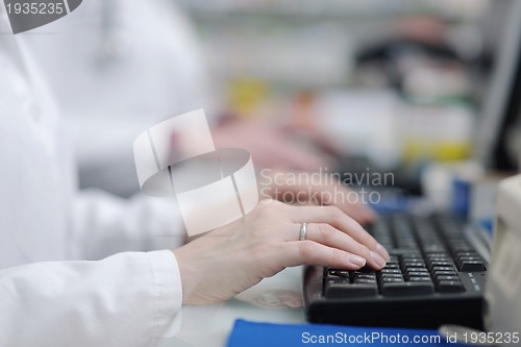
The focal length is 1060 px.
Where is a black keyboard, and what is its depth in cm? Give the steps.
Pixel: (405, 281)
Edges: (303, 298), (485, 263)
Span in the image = √((485 - 303)² + (298 - 263)²) = 185 px
Actual span ≈ 17.0 cm
Distance = focal length · actual span / span in the image = 1060 · 17.0 / 185 = 97.4 cm
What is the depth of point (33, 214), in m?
1.15
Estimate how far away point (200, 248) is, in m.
1.02
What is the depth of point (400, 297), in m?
0.96
